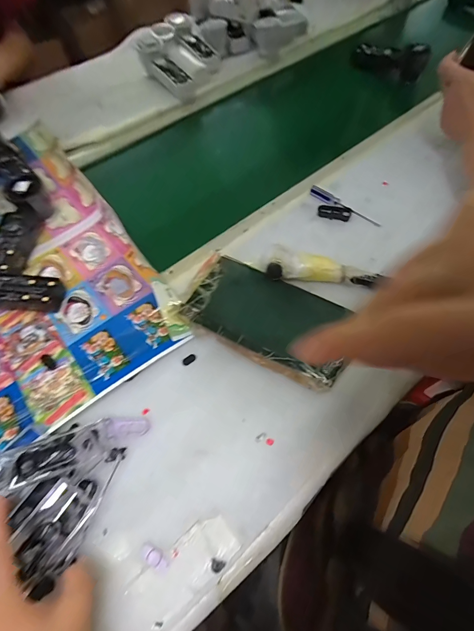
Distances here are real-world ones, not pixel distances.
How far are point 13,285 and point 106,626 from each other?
403mm

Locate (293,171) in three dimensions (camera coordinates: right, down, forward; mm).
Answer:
(229, -567, 1284)

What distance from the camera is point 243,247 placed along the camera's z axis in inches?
18.95

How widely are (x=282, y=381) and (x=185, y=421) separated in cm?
11.9

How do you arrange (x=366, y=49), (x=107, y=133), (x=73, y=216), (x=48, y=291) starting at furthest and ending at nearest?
(x=366, y=49) > (x=107, y=133) > (x=73, y=216) > (x=48, y=291)

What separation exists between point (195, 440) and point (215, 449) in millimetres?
25

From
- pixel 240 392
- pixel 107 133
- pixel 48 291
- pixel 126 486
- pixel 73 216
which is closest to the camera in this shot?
pixel 126 486

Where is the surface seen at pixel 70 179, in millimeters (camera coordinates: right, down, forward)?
(-287, -234, 585)

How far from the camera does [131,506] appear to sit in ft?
1.002

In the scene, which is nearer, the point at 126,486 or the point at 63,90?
the point at 126,486

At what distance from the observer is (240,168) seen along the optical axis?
4.355ft

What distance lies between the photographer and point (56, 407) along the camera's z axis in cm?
36.1

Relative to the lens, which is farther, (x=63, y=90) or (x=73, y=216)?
(x=63, y=90)

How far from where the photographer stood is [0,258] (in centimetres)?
48.0

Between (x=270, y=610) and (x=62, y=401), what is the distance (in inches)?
14.90

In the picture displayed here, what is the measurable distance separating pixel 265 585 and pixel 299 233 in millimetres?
505

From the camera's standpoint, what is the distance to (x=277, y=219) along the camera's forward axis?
0.515 meters

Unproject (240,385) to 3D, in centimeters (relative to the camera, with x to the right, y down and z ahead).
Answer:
(0.5, 8.4, 37.0)

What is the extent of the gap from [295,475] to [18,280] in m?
0.435

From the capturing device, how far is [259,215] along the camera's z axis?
1.729 ft

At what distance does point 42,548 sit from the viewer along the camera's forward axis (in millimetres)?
278

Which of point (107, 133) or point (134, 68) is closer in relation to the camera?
point (107, 133)

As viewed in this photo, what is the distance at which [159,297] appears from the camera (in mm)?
423
